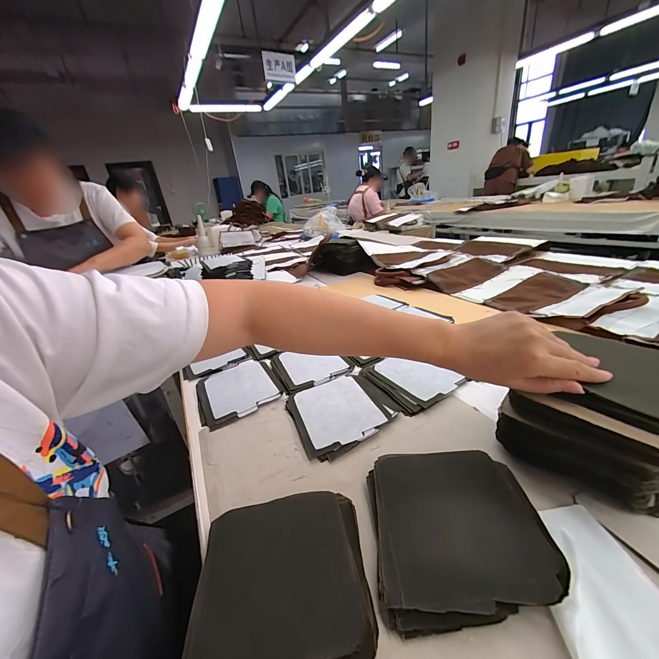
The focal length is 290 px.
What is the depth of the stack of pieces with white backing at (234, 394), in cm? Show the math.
Opposite edges: (200, 410), (275, 378)
Physical size: about 14.9 cm
Size in pixels = sqrt((275 - 200)^2 + (410 - 378)^2) = 82 px
Distance from the camera = focal length * physical size / size in pixels = 290 * 14.9 / 82 = 52.7 cm
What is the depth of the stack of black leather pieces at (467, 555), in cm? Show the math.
Opposite edges: (377, 567), (569, 568)
Physical size: about 18.3 cm
Size in pixels = sqrt((569 - 377)^2 + (568 - 567)^2) = 192 px
Distance from the camera = focal length * physical size / size in pixels = 290 * 18.3 / 192 = 27.6 cm
